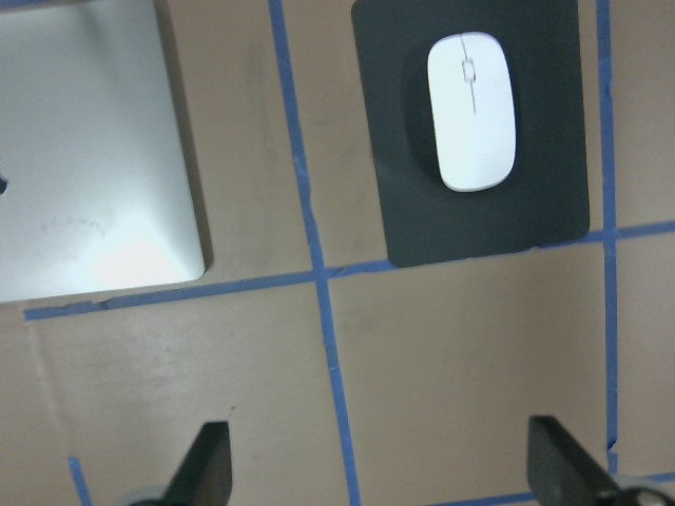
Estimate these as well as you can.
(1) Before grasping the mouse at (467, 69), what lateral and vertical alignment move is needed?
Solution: Right 3.0 in, then up 6.6 in.
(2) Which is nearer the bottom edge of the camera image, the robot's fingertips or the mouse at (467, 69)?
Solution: The robot's fingertips.
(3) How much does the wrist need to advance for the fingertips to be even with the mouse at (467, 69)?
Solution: 8.0 in.
